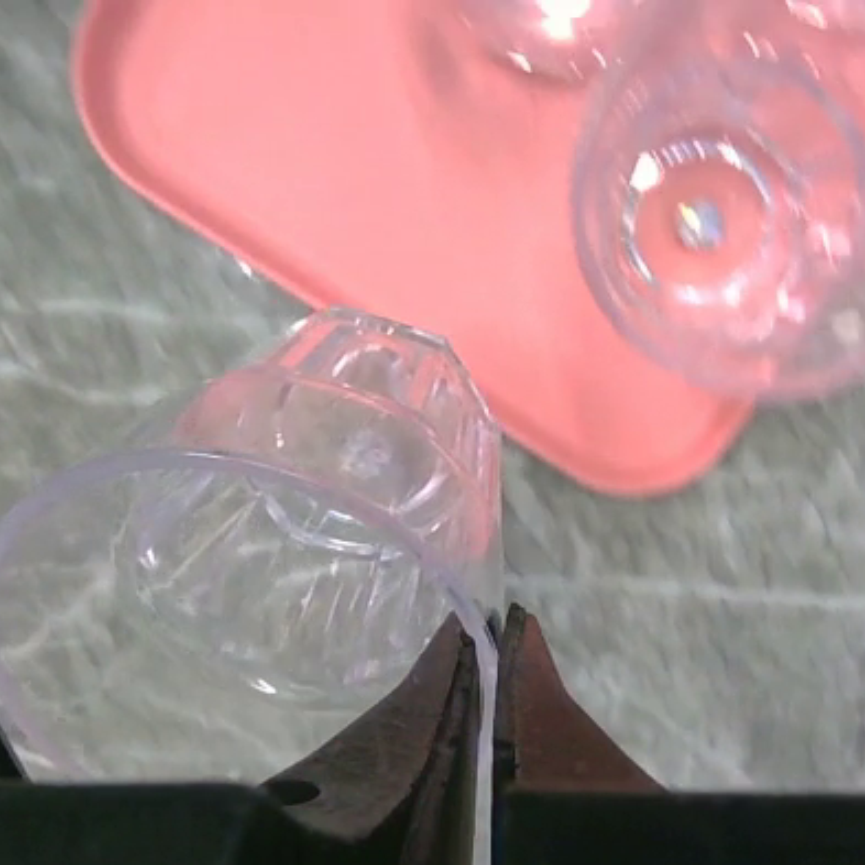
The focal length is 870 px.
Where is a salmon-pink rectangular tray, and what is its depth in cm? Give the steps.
Location: (337, 141)
Edges: (355, 308), (511, 70)
Size in pixels = sqrt((511 - 355)^2 + (308 - 70)^2) = 285 px
Real size: about 8.3 cm
Distance from the camera = focal length * real size / size in pixels = 870 * 8.3 / 285 = 25.3 cm
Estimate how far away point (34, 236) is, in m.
0.266
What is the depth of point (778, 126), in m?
0.253
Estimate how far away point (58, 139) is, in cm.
25.9
